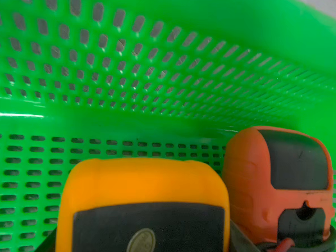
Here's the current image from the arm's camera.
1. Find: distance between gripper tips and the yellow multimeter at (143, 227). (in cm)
Looks like 3.3 cm.
